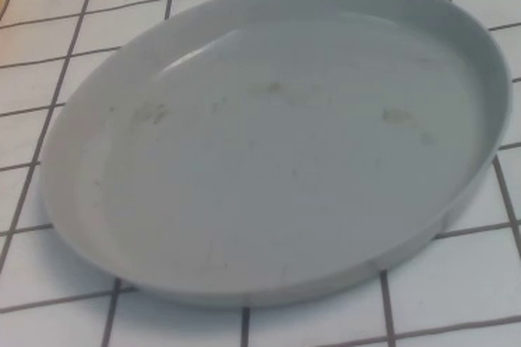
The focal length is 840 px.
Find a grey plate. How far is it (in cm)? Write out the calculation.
Location: (280, 143)
Opposite edges: (45, 202), (508, 86)
Size in the image = √((508 − 45)² + (202 − 86)²) = 477 px
Real size ≈ 19.3 cm
Distance = focal length × real size / size in the image = 840 × 19.3 / 477 = 34.0 cm
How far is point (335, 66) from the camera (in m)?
0.405
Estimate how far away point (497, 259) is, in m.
0.303
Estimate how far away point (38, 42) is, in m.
0.482
